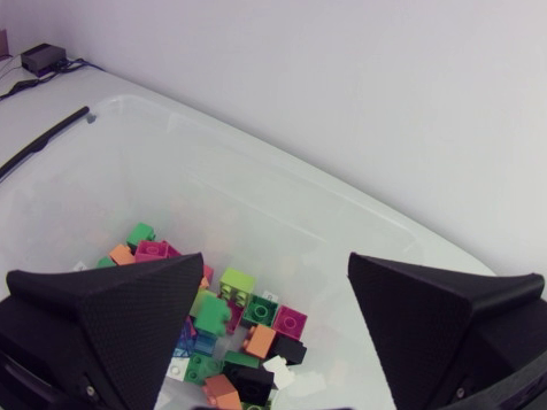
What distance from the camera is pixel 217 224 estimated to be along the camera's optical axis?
22.6 centimetres

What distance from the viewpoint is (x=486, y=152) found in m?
0.320

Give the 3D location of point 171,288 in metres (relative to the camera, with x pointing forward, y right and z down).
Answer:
(0.078, -0.033, 0.028)

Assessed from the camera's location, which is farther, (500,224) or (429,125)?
(500,224)

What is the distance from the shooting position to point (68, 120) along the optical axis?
0.478 feet

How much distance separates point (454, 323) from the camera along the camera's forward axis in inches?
1.73

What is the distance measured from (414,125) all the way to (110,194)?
426mm

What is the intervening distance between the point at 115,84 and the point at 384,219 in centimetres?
66.5

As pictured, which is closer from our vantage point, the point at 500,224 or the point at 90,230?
the point at 90,230

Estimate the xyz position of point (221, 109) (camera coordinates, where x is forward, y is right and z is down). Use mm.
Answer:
(499, -107, -193)

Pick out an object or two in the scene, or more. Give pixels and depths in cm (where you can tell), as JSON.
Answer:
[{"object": "duplo bricks", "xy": [222, 315], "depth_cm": 22.8}, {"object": "clear container", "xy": [61, 194]}]

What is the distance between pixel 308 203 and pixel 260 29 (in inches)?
13.60

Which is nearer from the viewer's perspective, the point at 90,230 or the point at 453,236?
the point at 90,230

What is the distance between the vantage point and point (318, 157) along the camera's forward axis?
47.7cm

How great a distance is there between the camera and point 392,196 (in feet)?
1.509

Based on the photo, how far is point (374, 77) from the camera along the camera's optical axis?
0.343m

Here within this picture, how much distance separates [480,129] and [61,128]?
517 mm

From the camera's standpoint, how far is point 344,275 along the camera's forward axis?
20.5cm
